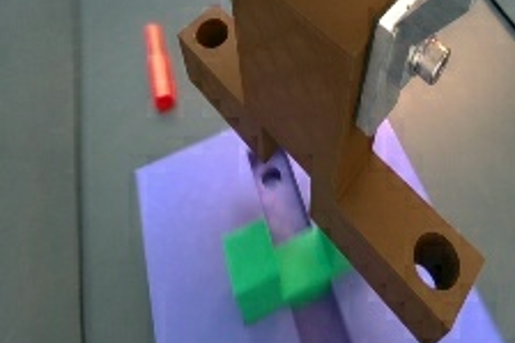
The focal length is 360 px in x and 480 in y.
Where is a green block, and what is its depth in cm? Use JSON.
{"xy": [251, 263], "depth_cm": 22.8}
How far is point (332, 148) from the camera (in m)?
0.149
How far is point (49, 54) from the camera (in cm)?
42.6
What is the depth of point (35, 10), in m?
0.442
